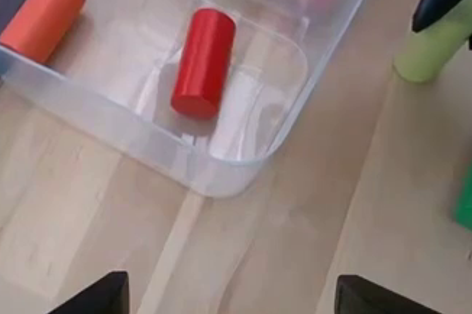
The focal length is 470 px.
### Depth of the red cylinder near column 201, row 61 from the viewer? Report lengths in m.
0.276m

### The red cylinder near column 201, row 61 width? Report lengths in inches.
1.1in

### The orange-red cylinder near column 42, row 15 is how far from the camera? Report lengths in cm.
28.7cm

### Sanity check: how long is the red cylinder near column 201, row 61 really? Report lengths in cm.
6.6cm

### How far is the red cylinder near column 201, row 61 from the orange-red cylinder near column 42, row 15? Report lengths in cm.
10.3cm

